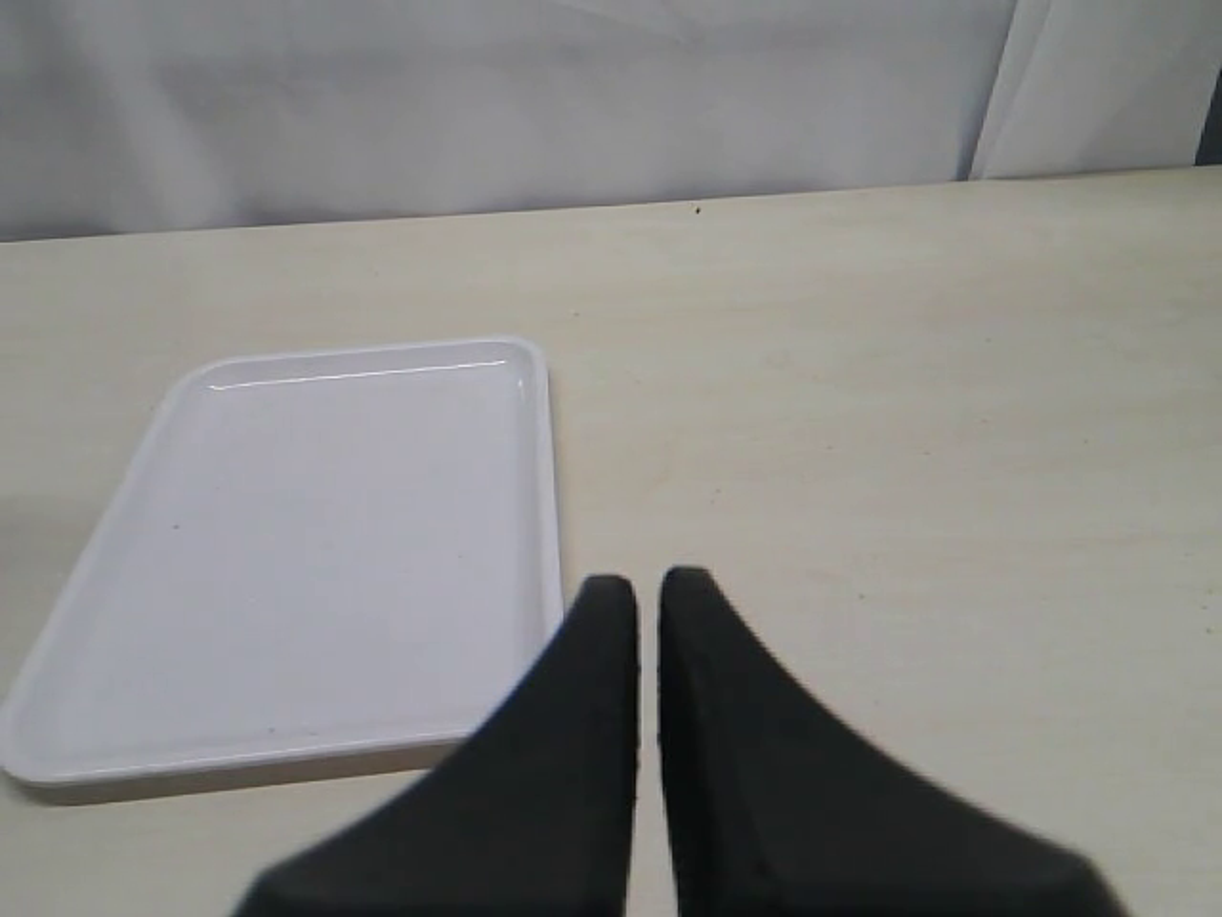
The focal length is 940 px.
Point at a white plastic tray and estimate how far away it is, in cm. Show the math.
Position in the image: (316, 574)
Edge pixels: (70, 578), (556, 538)
Size in the image = √((556 − 70)² + (578 − 538)²) = 488 px
True size ≈ 19.6 cm
Depth = focal length × true size / size in the image = 940 × 19.6 / 488 = 37.8 cm
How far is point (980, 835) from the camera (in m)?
0.059
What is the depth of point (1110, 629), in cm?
34.8
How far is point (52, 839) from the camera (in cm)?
30.3
